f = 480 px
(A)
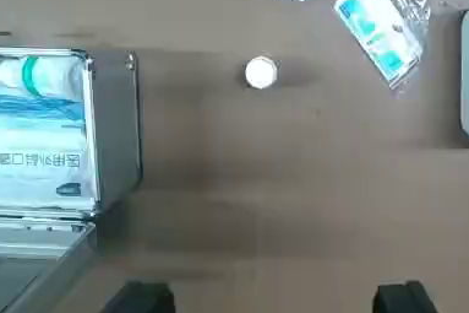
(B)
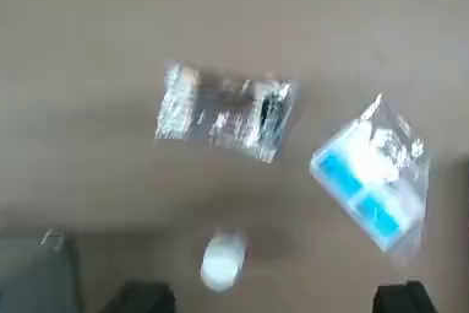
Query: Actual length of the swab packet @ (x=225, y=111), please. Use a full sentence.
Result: Based on the photo, the length of the swab packet @ (x=225, y=111) is estimated at 115 mm.
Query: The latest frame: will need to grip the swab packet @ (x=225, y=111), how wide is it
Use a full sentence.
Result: Width-wise, the swab packet @ (x=225, y=111) comes in at 65 mm.
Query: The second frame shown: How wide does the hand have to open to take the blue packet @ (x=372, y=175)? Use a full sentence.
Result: The real width of the blue packet @ (x=372, y=175) is roughly 111 mm.
